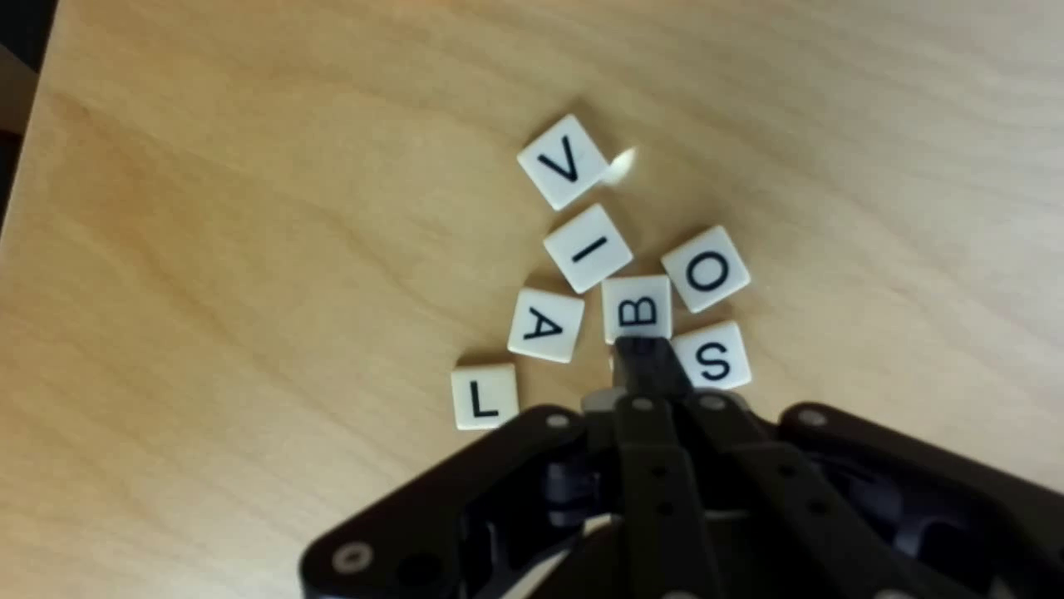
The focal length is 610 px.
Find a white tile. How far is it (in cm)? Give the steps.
Position in the image: (585, 246)
Opposite edges: (559, 268), (617, 229)
Apparent size = sqrt((617 - 559)**2 + (268 - 229)**2) = 70 px
Physical size ~ 1.9 cm
Distance = focal length * physical size / apparent size = 610 * 1.9 / 70 = 16.6 cm
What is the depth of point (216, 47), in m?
0.162
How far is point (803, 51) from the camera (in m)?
0.159
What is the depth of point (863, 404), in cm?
17.9
